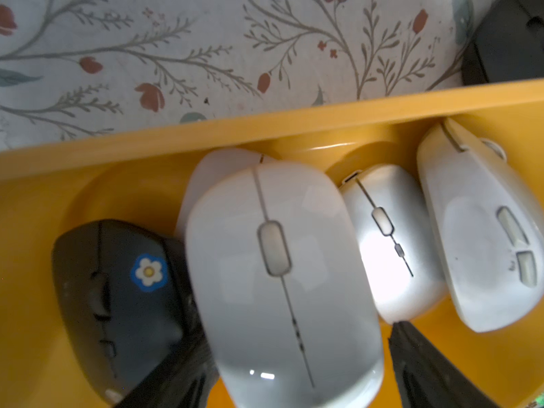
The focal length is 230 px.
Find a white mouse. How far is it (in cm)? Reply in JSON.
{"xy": [490, 224], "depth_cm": 8.7}
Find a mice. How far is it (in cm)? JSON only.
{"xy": [381, 191], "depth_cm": 11.8}
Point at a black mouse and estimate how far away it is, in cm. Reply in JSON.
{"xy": [533, 38], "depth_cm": 10.6}
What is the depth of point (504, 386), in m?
0.123
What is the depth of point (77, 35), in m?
0.093
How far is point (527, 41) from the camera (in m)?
0.106
